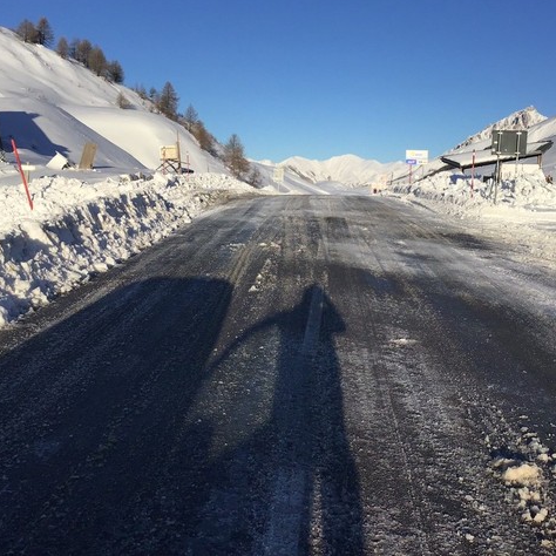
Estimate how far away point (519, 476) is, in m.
2.861
